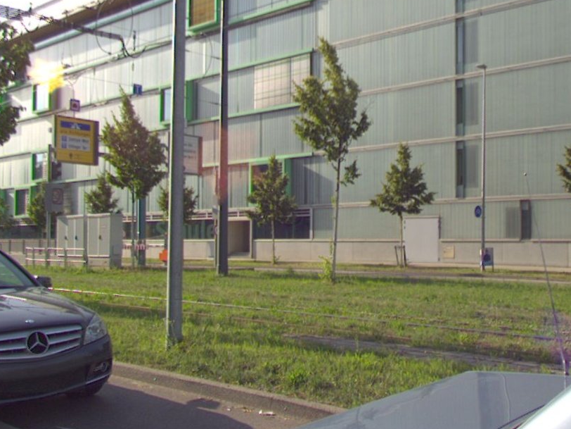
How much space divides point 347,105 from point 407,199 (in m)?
18.9

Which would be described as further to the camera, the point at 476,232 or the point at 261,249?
the point at 261,249

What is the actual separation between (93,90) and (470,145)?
41.6 meters

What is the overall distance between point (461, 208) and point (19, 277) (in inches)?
1449

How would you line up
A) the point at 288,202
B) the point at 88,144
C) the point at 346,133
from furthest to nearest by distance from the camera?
1. the point at 288,202
2. the point at 88,144
3. the point at 346,133

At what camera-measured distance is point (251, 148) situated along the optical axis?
53.6m

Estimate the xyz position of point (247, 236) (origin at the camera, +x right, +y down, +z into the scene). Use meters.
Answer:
(-2.99, 1.75, 57.30)

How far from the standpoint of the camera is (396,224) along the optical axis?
146ft

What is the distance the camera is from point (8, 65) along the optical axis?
521 inches

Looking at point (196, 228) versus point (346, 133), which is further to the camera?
point (196, 228)

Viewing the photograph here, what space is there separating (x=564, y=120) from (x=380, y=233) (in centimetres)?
1338

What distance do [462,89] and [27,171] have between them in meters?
53.2

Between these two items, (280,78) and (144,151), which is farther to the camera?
(280,78)

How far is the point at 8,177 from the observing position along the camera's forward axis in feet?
266

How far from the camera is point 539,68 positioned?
3826 cm

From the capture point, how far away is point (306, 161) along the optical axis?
49644 mm

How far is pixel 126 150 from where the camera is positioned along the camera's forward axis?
2669cm

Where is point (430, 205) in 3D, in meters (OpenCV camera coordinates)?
(7.86, -0.46, 37.70)

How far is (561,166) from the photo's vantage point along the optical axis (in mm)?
30742

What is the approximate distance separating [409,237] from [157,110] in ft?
89.4

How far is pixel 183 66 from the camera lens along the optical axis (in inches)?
321

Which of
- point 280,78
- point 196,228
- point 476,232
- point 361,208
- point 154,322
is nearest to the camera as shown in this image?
point 154,322

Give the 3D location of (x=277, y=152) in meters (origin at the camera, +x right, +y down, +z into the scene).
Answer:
(-0.53, -4.41, 51.80)
